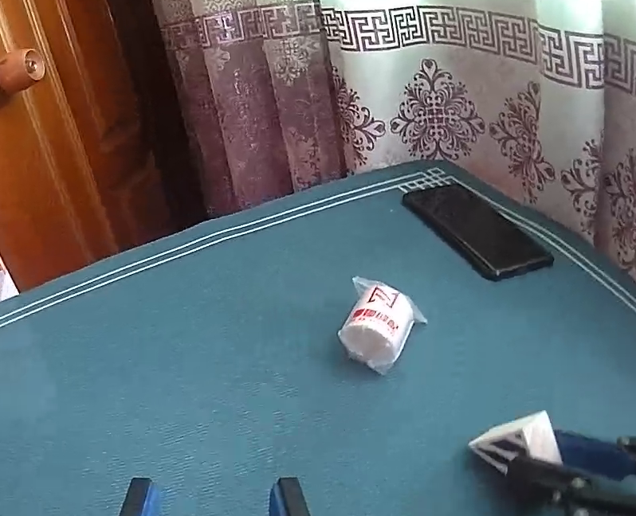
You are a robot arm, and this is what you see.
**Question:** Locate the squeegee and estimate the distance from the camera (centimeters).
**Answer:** Not visible

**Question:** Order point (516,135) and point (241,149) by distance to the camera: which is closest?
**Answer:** Point (516,135)

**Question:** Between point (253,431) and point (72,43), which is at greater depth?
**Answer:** Point (72,43)

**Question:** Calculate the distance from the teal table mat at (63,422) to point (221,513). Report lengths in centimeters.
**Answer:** 14.3 cm

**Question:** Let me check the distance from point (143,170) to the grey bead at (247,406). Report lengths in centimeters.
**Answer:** Not in this picture

